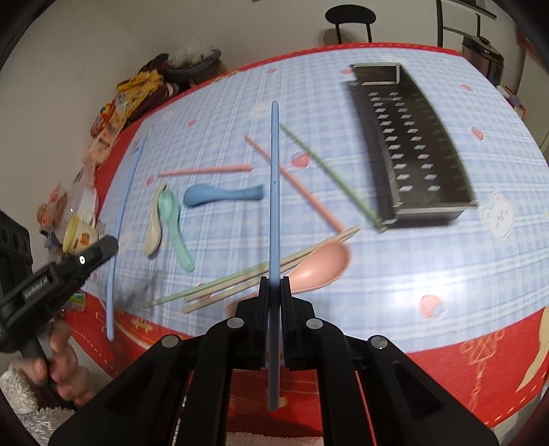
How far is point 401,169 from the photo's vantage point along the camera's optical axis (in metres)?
0.210

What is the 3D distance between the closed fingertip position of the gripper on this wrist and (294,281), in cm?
7.4

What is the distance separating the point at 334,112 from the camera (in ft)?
0.920

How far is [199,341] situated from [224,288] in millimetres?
169

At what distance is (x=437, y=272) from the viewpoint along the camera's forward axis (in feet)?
0.524

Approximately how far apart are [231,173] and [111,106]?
32.26 inches

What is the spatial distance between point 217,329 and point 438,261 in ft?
0.686

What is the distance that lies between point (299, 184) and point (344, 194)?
0.057 meters

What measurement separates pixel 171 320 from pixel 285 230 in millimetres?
198

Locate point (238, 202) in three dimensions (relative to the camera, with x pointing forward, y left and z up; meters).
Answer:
(0.276, 0.045, 0.034)

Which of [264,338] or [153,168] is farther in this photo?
[153,168]

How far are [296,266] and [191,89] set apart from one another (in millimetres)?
641

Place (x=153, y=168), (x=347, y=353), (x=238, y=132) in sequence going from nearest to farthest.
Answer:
(x=347, y=353) → (x=238, y=132) → (x=153, y=168)

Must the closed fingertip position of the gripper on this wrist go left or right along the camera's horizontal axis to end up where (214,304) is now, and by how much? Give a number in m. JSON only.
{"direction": "left", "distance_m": 0.071}

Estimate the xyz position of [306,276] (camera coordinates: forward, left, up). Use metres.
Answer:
(0.197, -0.033, -0.046)

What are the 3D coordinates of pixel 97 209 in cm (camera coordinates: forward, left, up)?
(45.6, 51.0, 5.5)

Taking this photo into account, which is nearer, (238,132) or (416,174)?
(416,174)

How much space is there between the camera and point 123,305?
29.1 centimetres

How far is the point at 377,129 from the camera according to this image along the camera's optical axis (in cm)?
19.9

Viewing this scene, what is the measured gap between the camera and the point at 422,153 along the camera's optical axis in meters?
0.207

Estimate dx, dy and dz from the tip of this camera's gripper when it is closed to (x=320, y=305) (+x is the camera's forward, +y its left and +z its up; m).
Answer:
(0.064, -0.046, -0.040)

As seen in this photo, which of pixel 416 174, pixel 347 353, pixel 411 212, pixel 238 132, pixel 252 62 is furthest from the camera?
pixel 252 62

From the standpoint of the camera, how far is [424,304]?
155 mm

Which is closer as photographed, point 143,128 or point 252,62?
point 143,128

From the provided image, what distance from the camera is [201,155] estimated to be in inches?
13.73

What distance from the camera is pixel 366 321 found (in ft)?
0.562

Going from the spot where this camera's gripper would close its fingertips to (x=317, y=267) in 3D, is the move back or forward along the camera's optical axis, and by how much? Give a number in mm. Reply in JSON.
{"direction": "forward", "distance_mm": 66}
